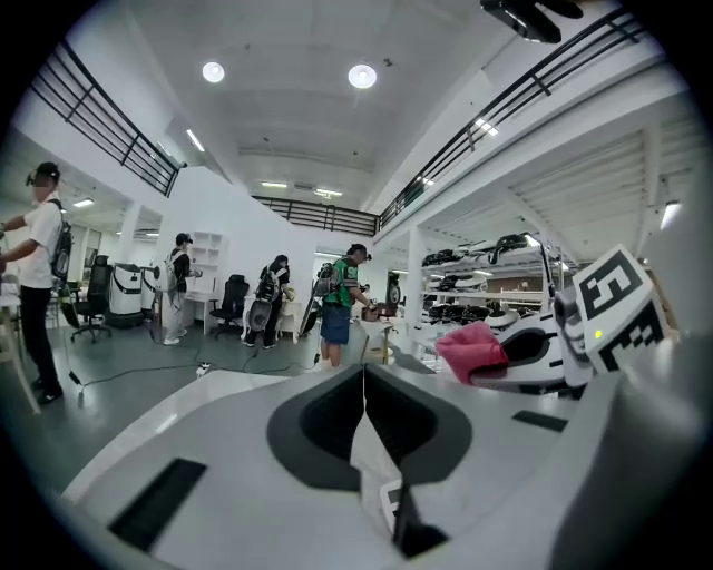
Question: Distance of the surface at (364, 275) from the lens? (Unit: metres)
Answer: 5.567 metres

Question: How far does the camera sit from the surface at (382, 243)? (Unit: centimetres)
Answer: 444.3 centimetres

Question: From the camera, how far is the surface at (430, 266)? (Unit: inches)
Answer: 98.8 inches

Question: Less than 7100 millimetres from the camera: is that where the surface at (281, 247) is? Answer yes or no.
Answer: yes

